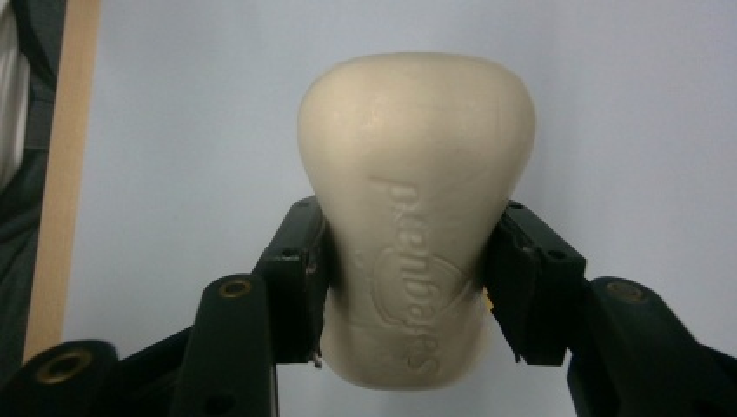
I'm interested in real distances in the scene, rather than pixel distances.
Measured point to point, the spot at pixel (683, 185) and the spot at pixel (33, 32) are 48.8 cm apart.
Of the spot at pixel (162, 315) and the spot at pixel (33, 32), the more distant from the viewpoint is the spot at pixel (33, 32).
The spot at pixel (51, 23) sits 28.2 cm from the camera.
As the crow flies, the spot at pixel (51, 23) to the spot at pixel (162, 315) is 23.9 cm.
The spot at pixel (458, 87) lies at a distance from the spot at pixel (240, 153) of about 20.1 cm.
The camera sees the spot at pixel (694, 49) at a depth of 26.7 cm.
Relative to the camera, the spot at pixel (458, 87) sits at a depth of 6.3 cm.
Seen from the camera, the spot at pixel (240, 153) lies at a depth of 23.9 cm.
